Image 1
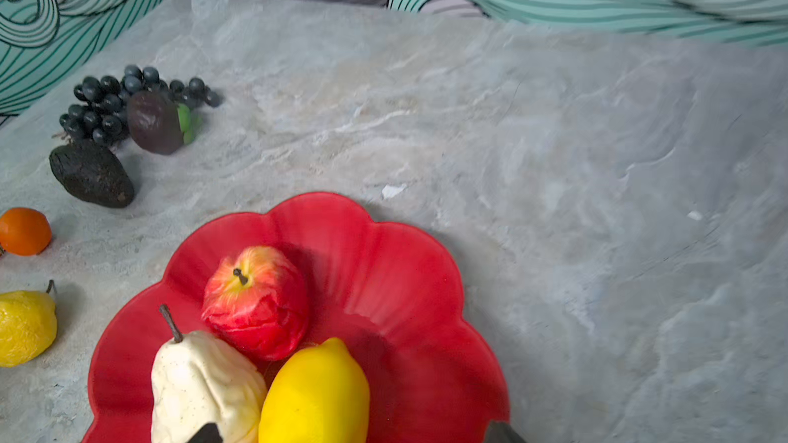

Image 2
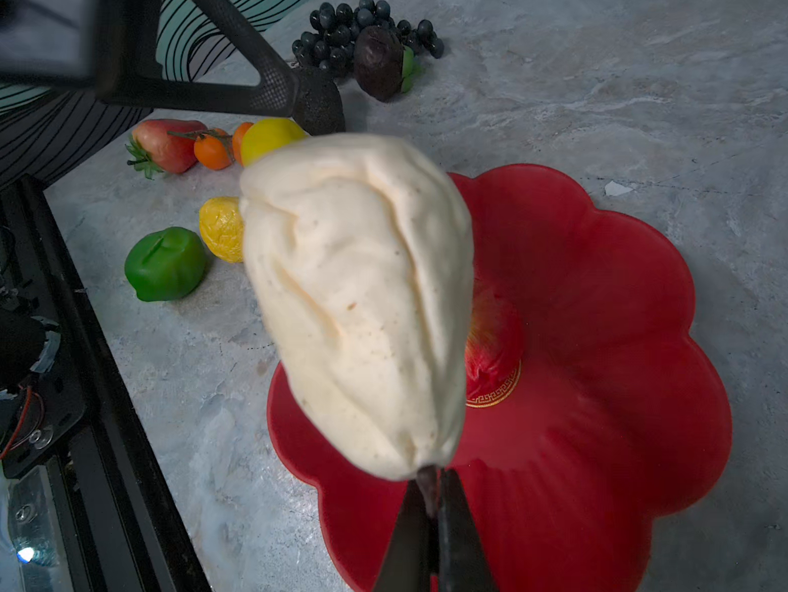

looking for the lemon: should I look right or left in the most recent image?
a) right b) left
b) left
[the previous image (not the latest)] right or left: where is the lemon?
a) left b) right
a) left
